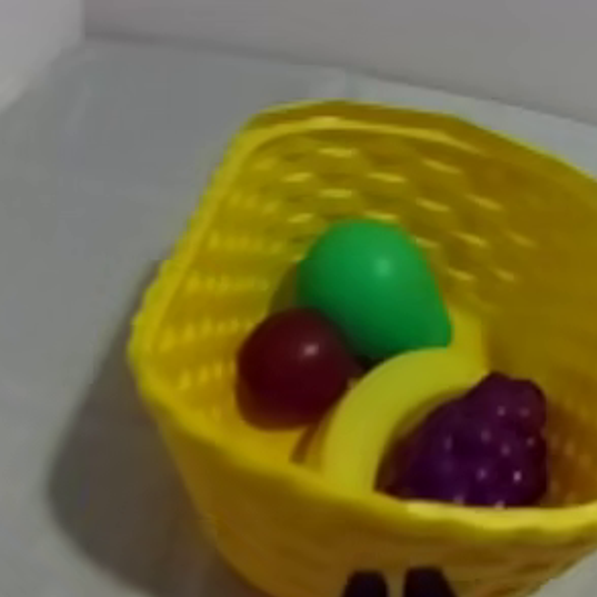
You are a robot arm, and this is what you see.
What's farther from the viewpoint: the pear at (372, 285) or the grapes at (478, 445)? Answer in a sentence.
Of the pair the pear at (372, 285) and the grapes at (478, 445), the one farther out is the pear.
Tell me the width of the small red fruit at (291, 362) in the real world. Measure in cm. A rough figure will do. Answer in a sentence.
In reality, the small red fruit at (291, 362) is 5 centimetres wide.
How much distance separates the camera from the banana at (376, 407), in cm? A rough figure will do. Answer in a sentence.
The banana at (376, 407) lies at roughly 33 centimetres from the camera.
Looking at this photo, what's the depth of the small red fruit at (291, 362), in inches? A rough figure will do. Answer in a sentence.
From the lens, the small red fruit at (291, 362) is about 13 inches away.
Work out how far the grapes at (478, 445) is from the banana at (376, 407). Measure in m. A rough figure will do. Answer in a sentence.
The straight-line distance between the grapes at (478, 445) and the banana at (376, 407) is 0.06 metres.
